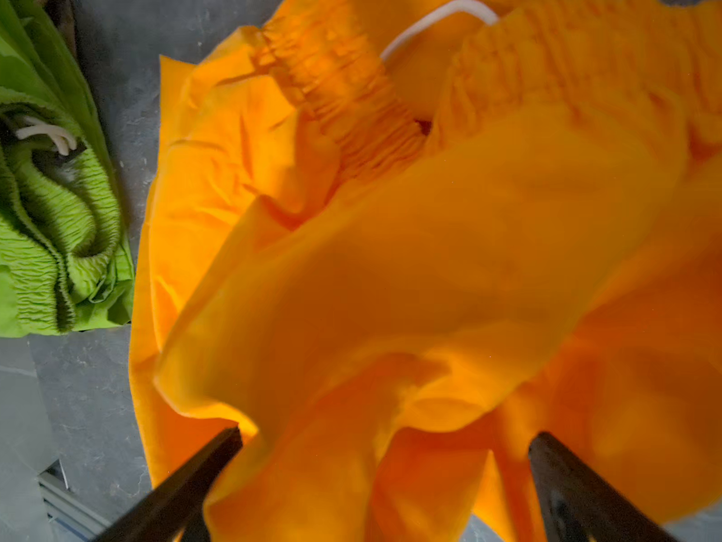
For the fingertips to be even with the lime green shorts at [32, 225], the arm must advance 17 centimeters.
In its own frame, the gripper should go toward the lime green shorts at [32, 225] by 28 centimeters left and 1 centimeter up.
